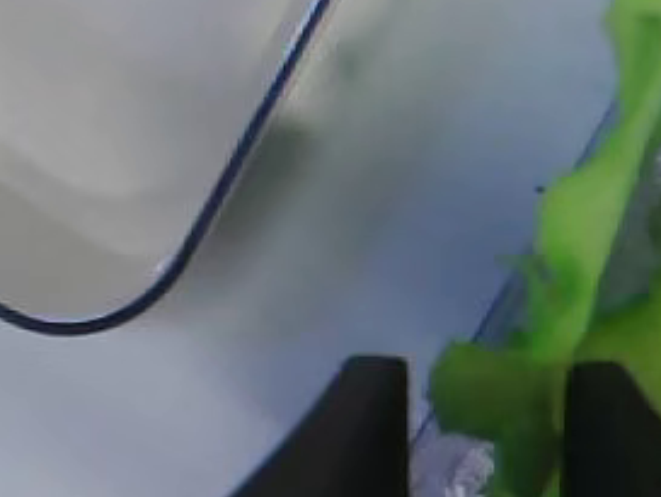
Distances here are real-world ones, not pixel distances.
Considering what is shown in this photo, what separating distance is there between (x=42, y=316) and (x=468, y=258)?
0.08 metres

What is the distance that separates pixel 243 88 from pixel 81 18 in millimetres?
37

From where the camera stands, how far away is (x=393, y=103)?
0.22 meters

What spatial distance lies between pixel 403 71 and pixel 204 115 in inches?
1.60

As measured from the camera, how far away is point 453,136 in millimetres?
219

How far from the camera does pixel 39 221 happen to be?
0.817ft

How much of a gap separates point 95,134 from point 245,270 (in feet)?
0.13

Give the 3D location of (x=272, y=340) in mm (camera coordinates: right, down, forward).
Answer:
(-11, 18, 238)

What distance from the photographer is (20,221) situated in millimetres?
248

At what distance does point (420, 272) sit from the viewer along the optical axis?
225 millimetres

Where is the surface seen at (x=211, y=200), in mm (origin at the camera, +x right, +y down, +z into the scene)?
(-20, -9, 211)

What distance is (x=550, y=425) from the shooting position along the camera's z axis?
10.3cm

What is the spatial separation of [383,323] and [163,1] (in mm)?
75

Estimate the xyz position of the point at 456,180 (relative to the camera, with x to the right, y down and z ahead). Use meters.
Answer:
(0.023, -0.013, 0.220)

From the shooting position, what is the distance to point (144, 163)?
0.790 ft

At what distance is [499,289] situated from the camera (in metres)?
0.22

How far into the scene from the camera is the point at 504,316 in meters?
0.22
